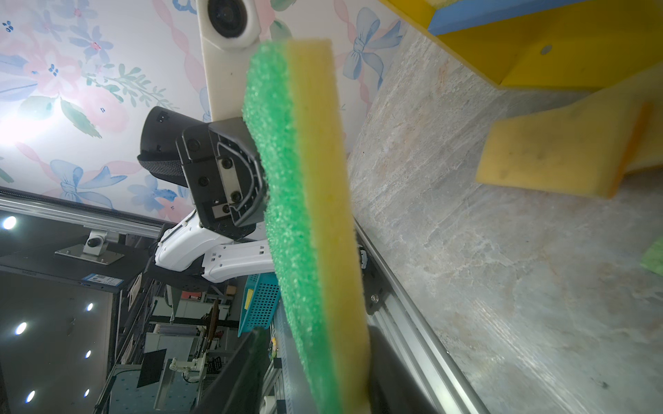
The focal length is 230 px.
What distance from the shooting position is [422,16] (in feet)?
0.785

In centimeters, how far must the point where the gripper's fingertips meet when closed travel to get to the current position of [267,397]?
81.7

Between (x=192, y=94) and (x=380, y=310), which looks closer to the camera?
(x=380, y=310)

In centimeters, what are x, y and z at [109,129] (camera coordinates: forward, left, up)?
(53.8, 47.4, 17.0)

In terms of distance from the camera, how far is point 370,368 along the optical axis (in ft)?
0.252

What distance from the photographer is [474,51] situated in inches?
10.58

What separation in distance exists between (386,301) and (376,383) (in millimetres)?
357

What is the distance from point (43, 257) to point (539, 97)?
0.963 metres

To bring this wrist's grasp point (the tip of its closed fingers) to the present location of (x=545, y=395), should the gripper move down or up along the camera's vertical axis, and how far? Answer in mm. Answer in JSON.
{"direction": "down", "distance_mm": 105}

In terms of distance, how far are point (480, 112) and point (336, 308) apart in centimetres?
37.2

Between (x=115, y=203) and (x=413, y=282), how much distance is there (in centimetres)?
75.4

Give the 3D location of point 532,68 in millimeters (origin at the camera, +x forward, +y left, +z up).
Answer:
(266, -251, 149)

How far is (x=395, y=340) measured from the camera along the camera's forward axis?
14.32 inches

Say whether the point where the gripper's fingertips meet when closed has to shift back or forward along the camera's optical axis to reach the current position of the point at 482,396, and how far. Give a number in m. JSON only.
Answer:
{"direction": "forward", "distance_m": 0.151}

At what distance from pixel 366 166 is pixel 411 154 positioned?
0.472 ft

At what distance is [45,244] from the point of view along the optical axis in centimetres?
58.2

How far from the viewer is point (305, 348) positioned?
78 mm

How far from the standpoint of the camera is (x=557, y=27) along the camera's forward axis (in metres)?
0.252

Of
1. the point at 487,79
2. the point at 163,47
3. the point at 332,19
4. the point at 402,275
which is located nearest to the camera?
the point at 487,79

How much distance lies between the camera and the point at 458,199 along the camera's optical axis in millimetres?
323

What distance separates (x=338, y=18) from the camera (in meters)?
0.545

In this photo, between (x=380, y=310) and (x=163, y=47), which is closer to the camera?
(x=380, y=310)

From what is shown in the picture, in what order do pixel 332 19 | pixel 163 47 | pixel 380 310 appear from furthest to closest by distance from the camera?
pixel 332 19 > pixel 163 47 > pixel 380 310

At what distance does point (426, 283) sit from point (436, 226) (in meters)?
0.080

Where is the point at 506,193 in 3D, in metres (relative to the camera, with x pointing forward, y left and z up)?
(0.271, -0.226, 0.015)

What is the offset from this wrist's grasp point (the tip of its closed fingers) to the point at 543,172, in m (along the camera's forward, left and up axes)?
(0.116, -0.210, 0.080)
